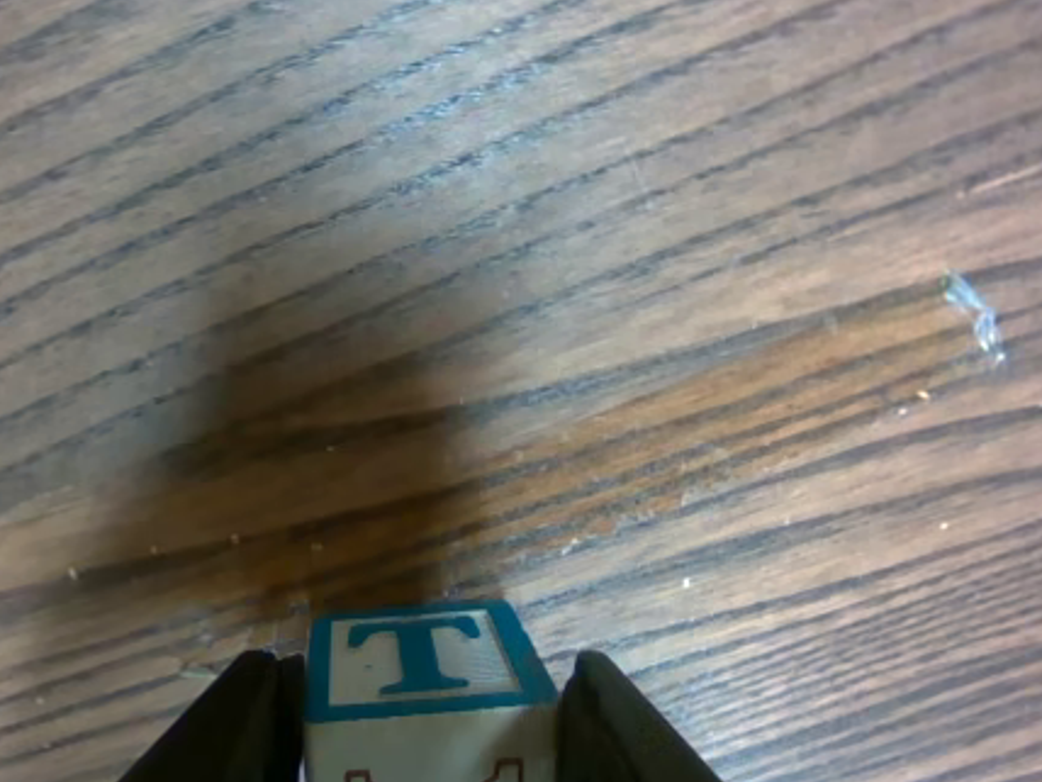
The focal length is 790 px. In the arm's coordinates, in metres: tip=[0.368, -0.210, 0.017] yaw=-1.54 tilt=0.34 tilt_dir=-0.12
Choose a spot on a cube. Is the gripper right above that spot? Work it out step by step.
Cube: at (432, 702)
Where the gripper would land: (397, 695)
Gap right in the image: about 0.004 m
Gap up in the image: about 0.001 m
Image right, in the arm's axes = (cos(yaw), sin(yaw)) = (cos(-1.54), sin(-1.54)) = (0.031, -1.000)
Image up, in the arm's axes = (-sin(yaw), cos(yaw)) = (1.000, 0.031)
Move = gap right * image right + gap up * image up = 0.004 * (0.031, -1.000) + 0.001 * (1.000, 0.031) = (0.001, -0.004) m
Goal = tip + move = (0.368, -0.210) + (0.001, -0.004) = (0.369, -0.214) m
Length of the move = sqrt(0.001^2 + (-0.004)^2) = 0.004 m
Lined up (within 0.02 m)? 0.004 < 0.02, so yes
